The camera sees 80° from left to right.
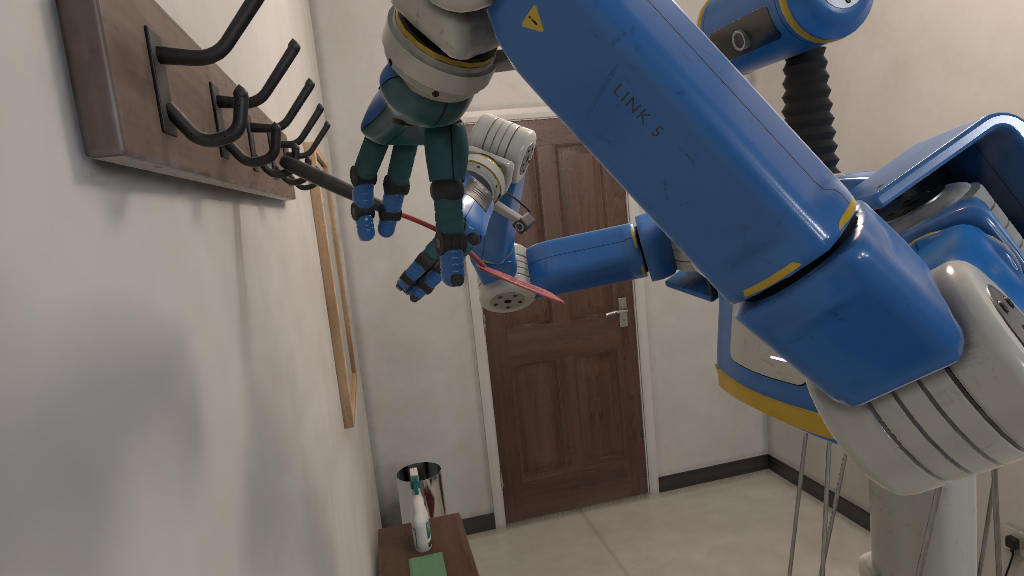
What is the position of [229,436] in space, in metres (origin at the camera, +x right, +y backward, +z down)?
(-0.213, -0.460, 0.112)

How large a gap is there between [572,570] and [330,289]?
1.859 metres

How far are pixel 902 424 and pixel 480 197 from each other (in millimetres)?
463

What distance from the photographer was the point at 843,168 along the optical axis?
103.05 inches

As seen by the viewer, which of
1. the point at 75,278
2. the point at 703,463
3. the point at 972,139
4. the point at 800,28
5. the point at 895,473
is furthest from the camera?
the point at 703,463

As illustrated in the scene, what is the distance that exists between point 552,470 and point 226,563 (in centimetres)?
284.7

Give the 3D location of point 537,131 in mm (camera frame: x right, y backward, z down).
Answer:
(122, -2914, -748)

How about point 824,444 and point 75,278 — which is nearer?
point 75,278

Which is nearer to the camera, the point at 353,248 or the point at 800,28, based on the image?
the point at 800,28

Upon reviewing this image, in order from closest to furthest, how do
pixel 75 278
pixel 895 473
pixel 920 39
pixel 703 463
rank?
1. pixel 75 278
2. pixel 895 473
3. pixel 920 39
4. pixel 703 463

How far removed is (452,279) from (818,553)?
2834 millimetres

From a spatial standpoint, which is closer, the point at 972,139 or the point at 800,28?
the point at 972,139

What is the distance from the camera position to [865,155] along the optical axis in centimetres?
249.5

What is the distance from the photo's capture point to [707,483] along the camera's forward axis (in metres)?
3.321

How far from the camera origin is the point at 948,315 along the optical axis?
0.267 m

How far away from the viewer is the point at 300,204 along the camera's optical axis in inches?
46.76

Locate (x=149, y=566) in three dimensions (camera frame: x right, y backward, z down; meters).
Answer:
(-0.172, -0.290, 0.132)

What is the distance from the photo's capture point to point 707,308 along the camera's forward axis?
322.7 centimetres

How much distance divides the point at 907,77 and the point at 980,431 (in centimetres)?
250.1

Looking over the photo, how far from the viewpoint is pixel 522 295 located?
3.304ft

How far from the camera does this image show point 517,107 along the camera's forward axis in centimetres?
287.7

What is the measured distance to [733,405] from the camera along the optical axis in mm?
3330

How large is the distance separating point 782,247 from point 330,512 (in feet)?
3.100
